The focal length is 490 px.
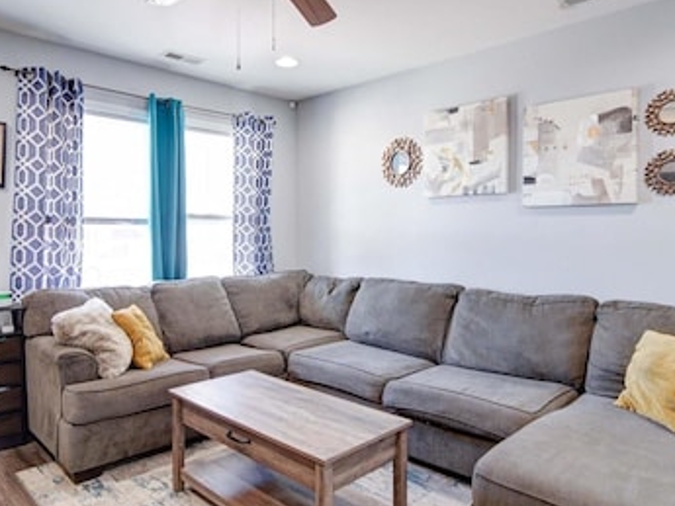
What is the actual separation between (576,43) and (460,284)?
5.80 ft

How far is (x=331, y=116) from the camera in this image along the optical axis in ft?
15.2

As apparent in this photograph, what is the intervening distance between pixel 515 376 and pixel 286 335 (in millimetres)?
1794

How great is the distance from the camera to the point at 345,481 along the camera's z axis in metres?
1.90

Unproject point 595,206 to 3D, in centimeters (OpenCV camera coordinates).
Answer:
(158, -30, 307)

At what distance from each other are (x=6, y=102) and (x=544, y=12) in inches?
137

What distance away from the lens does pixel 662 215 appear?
9.34 feet

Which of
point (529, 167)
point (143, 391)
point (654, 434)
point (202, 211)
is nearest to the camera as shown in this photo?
point (654, 434)

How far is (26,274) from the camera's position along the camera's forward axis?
3.20 metres

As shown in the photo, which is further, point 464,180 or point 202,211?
point 202,211

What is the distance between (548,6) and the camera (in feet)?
9.42

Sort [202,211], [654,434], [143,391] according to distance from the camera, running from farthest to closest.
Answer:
1. [202,211]
2. [143,391]
3. [654,434]

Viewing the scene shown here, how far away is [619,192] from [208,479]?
2794mm

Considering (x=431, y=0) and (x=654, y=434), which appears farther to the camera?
(x=431, y=0)

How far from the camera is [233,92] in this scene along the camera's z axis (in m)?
4.44

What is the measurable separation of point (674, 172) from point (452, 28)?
1558 mm

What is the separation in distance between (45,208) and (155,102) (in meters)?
1.16

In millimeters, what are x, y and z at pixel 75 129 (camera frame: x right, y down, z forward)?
(-1878, -885, 3373)

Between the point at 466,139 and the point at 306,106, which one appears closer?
the point at 466,139

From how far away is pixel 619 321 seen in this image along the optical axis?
2.73 m

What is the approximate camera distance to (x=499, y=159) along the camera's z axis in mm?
3440

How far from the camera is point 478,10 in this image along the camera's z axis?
290 centimetres

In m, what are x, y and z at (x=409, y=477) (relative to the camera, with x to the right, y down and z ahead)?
(0.39, 1.24, 2.75)
